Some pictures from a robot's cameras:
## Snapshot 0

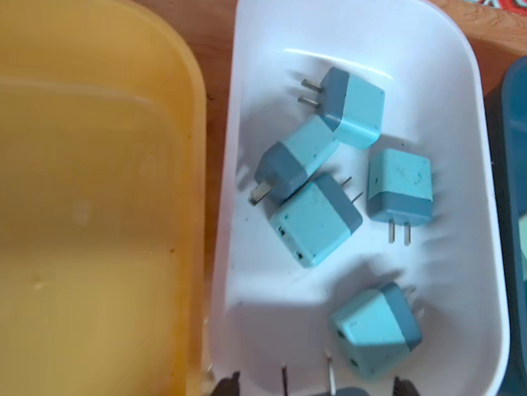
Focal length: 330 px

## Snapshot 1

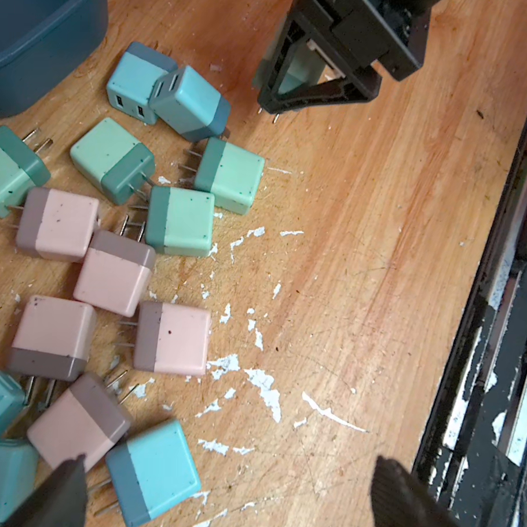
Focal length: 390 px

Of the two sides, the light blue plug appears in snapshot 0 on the right.
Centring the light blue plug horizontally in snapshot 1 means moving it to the right.
